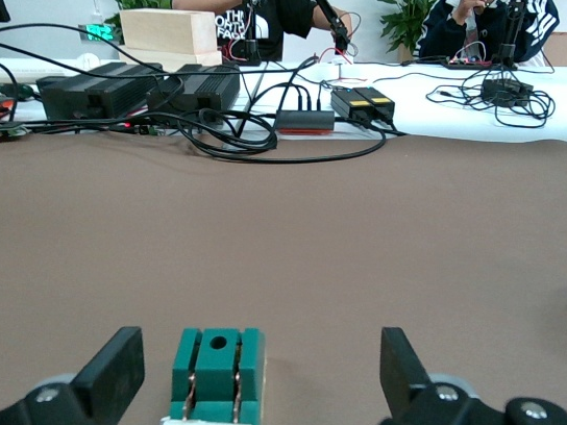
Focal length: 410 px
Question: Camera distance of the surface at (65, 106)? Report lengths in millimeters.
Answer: 665

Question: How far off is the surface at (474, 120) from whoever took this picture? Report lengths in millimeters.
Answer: 703

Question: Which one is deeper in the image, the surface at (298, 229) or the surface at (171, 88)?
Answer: surface at (171, 88)

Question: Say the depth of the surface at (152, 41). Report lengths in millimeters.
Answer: 1065

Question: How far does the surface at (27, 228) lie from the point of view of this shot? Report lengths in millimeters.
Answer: 395

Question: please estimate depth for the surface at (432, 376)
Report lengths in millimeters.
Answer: 246

